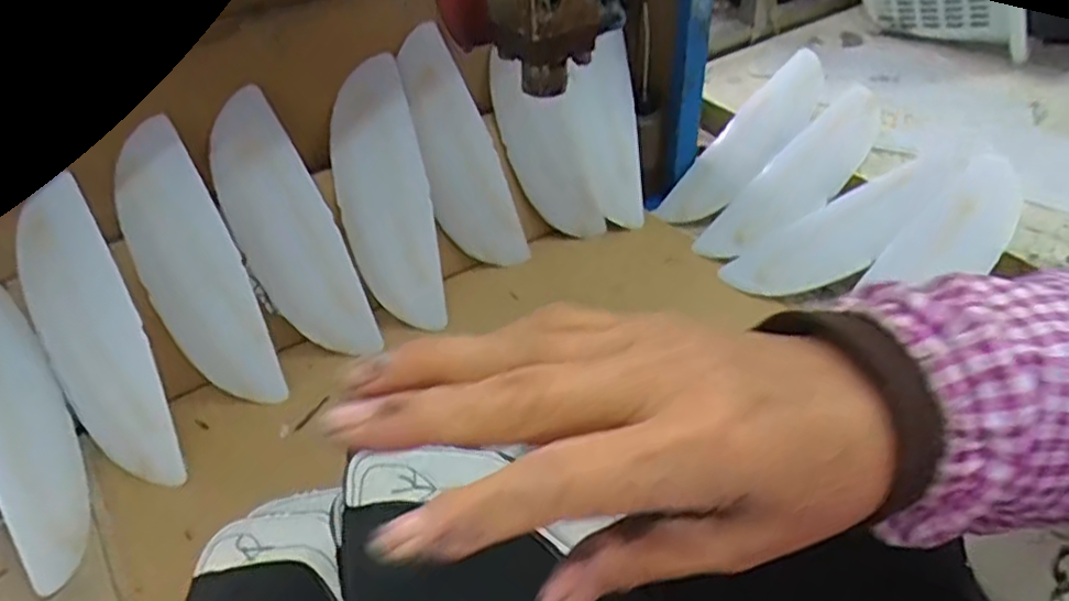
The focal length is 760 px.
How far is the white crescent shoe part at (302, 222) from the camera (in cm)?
58.9
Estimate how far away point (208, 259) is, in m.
0.558
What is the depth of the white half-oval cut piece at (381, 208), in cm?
62.6
